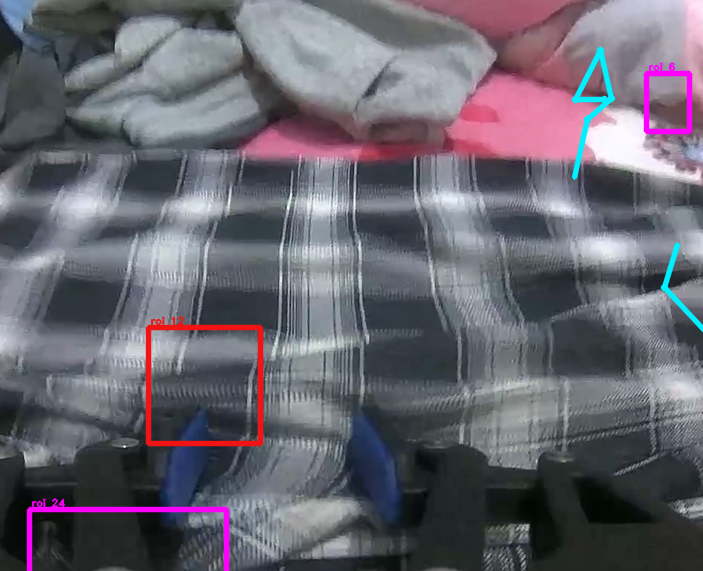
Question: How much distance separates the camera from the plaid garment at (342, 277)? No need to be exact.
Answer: 23 centimeters

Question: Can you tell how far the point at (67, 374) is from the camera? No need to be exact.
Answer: 17 centimeters

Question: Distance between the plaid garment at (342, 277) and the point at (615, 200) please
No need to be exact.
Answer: 16 centimeters

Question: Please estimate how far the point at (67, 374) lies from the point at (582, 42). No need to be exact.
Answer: 54 centimeters

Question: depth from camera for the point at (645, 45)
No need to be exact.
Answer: 46 centimeters

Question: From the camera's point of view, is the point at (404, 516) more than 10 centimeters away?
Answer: No

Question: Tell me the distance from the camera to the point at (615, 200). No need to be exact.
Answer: 28 centimeters

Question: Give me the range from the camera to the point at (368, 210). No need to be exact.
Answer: 27 centimeters

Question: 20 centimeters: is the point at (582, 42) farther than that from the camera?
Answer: Yes

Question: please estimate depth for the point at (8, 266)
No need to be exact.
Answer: 22 centimeters

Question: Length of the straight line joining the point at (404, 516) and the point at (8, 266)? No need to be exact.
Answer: 21 centimeters

